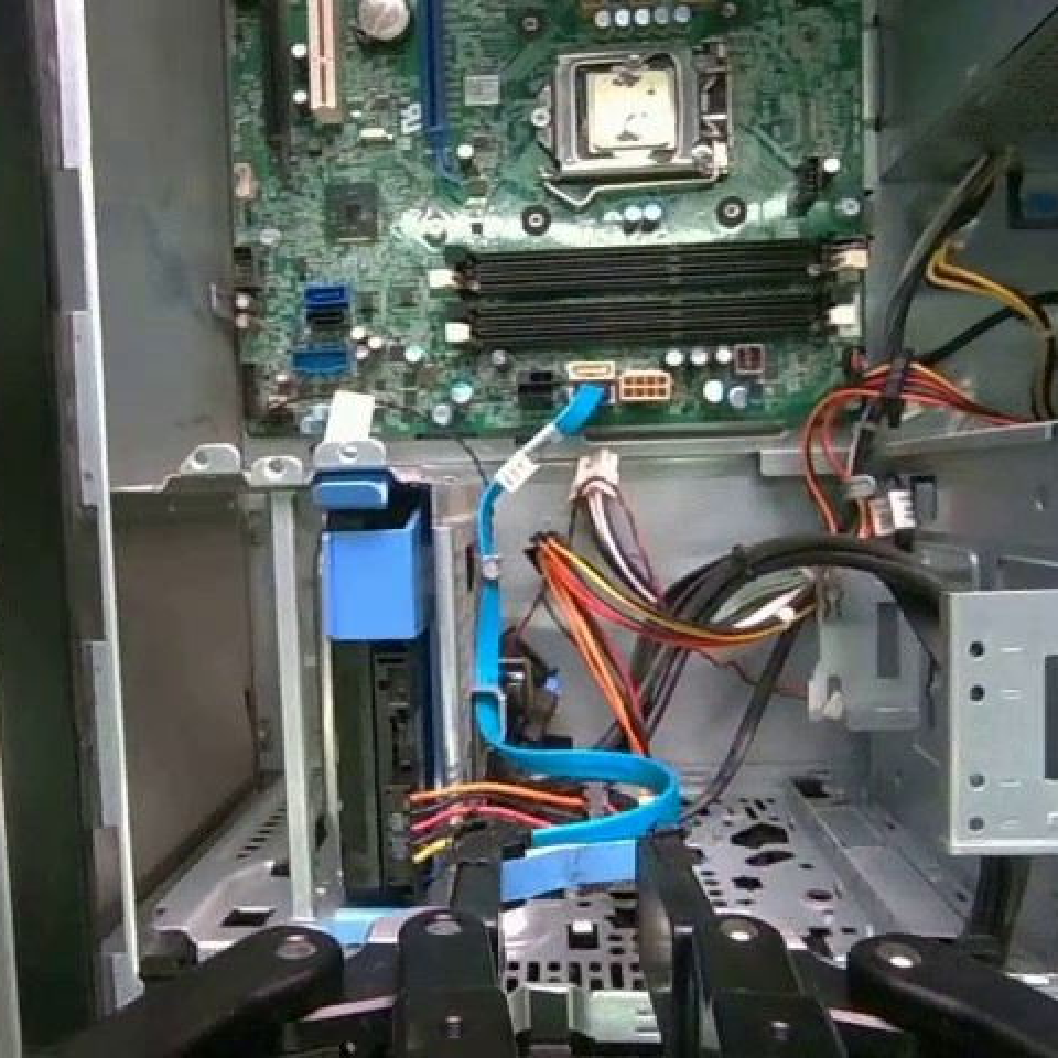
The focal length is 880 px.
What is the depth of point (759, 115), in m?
0.337
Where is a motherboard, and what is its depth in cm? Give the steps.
Position in the image: (505, 203)
Edge pixels: (234, 218), (865, 218)
Span in the image = 865 - 234 = 631 px
True span ≈ 25.0 cm
Distance = focal length * true span / span in the image = 880 * 25.0 / 631 = 34.9 cm
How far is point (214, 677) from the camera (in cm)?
32.8
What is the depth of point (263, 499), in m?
0.374
